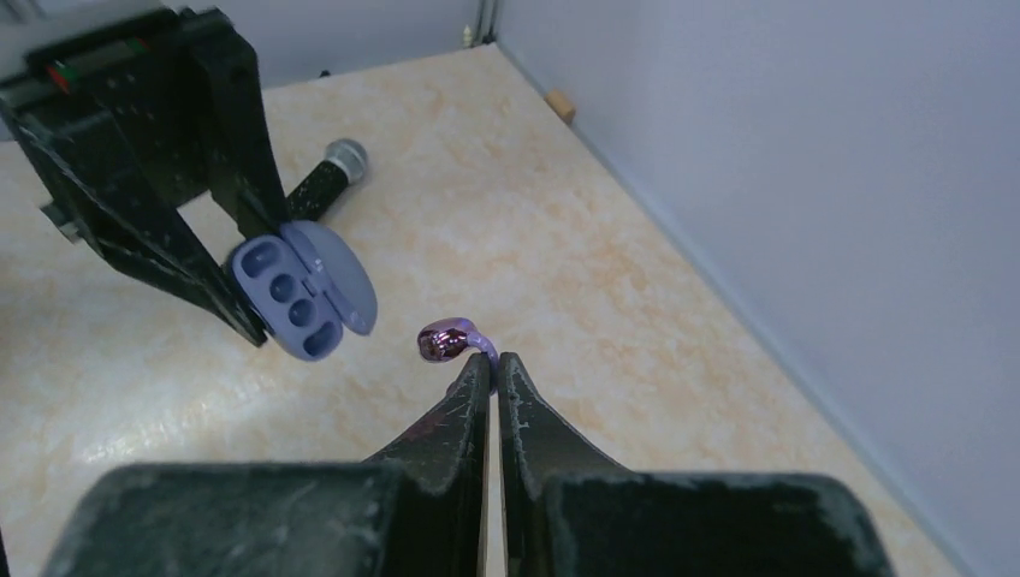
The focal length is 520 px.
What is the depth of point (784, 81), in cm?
51.7
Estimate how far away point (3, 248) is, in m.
0.495
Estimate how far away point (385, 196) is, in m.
0.624
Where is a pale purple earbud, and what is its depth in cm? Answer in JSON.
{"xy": [449, 340], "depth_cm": 14.6}
